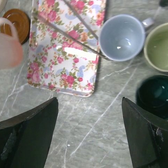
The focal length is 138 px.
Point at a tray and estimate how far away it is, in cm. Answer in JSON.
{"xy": [67, 45], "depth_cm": 38.4}
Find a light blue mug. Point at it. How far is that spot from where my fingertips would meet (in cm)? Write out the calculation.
Where the fingertips would meet: at (89, 100), depth ≈ 14.9 cm
Light blue mug: at (121, 37), depth ≈ 32.3 cm
Ahead = object depth − fingertip depth = 32.3 − 14.9 = 17.4 cm
Right of the fingertips ≈ 7.0 cm
Down from the fingertips ≈ -12.7 cm
Straight-line distance = √(ahead² + right² + down²) = √(17.4² + 7.0² + (-12.7)²) = 22.7 cm
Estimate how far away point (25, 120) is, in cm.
8.3
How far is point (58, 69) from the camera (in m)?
0.398
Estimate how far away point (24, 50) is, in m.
0.428
